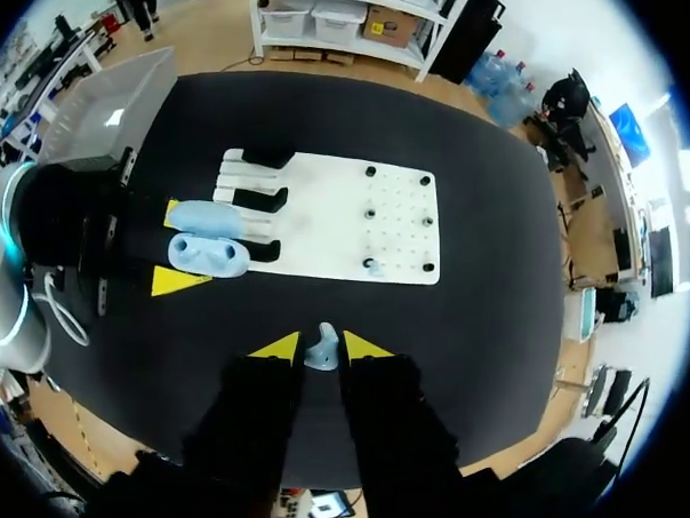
**Along the viewing direction, how far away is the surface at (166, 148)?**
Around 268 millimeters.

**Report the depth value at the surface at (506, 239).**
Around 337 millimeters.

**How far is the surface at (456, 413) from me, looking through this camera?**
Around 284 millimeters.

**If I drew a straight line from the surface at (166, 148) to the surface at (495, 345), how long would it be?**
Around 598 millimeters.

**Could you estimate how far the surface at (495, 345) is from the camera?**
Around 308 millimeters.

**I'd like the distance from the camera to the surface at (230, 286).**
Around 263 millimeters.

**Give me the depth of the surface at (197, 94).**
Around 288 millimeters.

